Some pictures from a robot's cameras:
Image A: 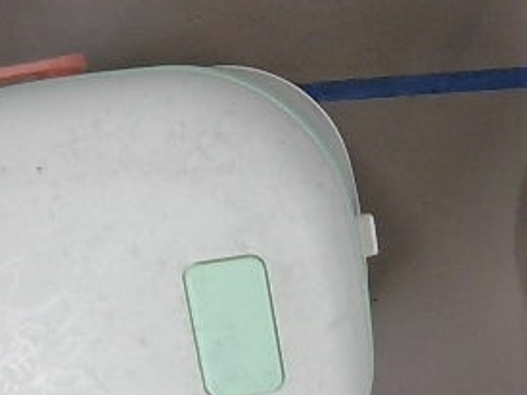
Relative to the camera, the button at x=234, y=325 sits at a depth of 11.0 inches.
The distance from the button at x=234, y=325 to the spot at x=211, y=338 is 0.3 inches.
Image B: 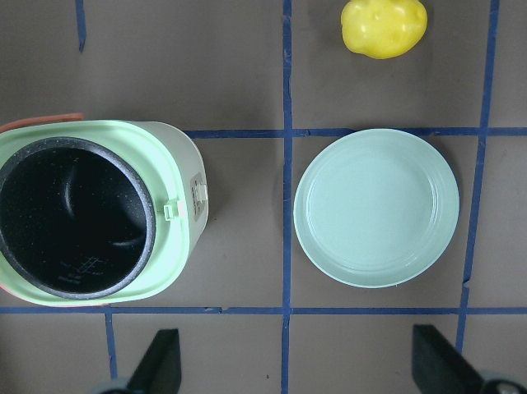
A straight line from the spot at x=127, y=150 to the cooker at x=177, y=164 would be 1.7 inches long.
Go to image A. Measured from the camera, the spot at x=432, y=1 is 17.0 inches away.
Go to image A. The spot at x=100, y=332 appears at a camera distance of 11.2 inches.
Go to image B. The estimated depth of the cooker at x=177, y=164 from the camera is 12.7 inches.
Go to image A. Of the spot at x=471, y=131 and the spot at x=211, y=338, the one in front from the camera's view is the spot at x=211, y=338.
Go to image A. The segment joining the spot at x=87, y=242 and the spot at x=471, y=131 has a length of 9.1 inches.
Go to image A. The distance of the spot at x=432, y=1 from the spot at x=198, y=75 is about 7.4 inches.
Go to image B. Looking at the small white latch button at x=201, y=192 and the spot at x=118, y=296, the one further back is the small white latch button at x=201, y=192.
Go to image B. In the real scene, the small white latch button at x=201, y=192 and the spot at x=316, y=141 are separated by 6.4 inches, point to point.
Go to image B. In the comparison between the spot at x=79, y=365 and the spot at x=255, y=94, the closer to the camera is the spot at x=255, y=94.
